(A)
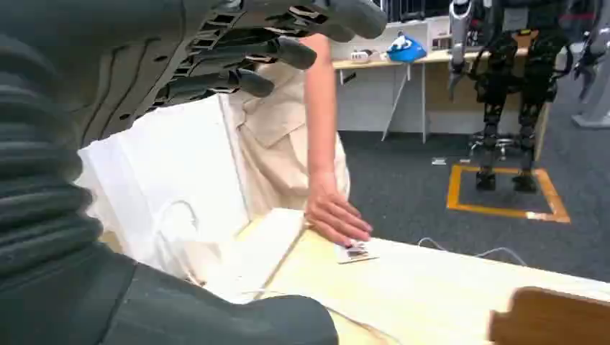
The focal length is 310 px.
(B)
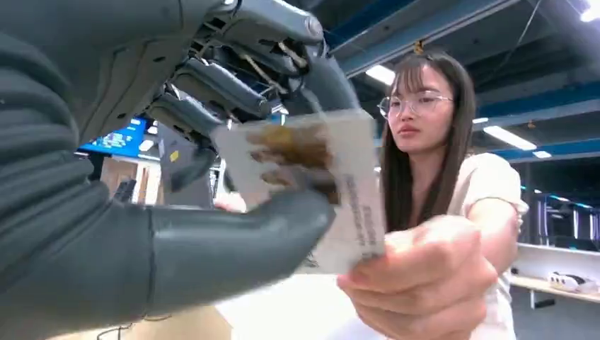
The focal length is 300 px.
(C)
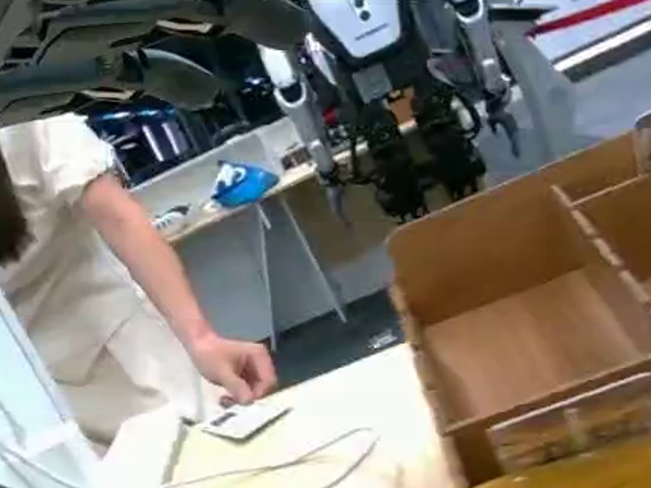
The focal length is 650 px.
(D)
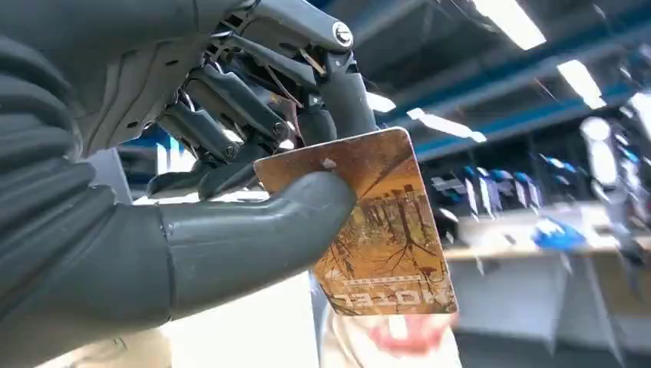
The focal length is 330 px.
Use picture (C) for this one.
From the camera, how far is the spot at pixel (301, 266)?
about 273.6 centimetres
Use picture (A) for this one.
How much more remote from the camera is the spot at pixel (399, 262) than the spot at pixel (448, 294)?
about 5.1 centimetres
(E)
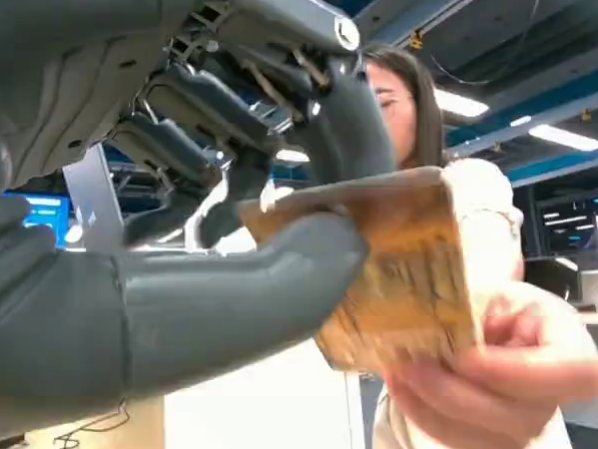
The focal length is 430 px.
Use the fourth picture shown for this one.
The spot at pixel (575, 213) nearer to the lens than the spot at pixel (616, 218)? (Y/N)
N
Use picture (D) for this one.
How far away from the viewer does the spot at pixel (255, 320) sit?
about 43.3 centimetres
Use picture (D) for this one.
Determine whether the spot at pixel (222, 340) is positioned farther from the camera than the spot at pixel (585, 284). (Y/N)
N
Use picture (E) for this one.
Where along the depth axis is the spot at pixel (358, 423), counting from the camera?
about 44.8 centimetres
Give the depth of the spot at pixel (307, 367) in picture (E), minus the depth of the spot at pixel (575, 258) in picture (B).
-137.6 centimetres
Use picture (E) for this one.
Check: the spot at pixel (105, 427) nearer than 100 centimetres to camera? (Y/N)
Y
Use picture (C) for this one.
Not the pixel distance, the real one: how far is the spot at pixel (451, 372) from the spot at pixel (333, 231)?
about 236.5 centimetres
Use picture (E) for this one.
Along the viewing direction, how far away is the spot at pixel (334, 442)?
about 43.2 centimetres
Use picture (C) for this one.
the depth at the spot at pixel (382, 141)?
about 196.7 centimetres
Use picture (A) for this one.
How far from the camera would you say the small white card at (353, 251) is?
about 40.5 centimetres
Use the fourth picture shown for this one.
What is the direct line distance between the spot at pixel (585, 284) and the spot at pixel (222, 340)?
about 224.5 centimetres
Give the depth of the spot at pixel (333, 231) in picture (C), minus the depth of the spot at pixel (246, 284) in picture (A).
235.2 centimetres
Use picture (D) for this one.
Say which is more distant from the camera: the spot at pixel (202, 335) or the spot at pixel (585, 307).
the spot at pixel (585, 307)
